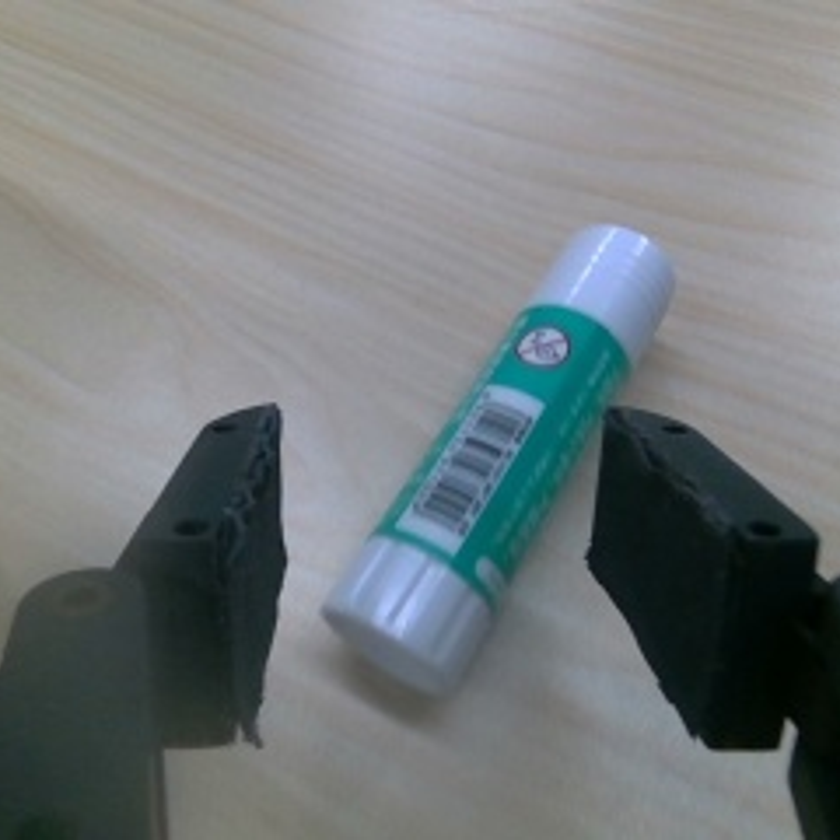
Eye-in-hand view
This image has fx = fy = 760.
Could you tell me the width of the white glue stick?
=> Close to 23mm.
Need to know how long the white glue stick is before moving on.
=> Somewhere around 99mm.
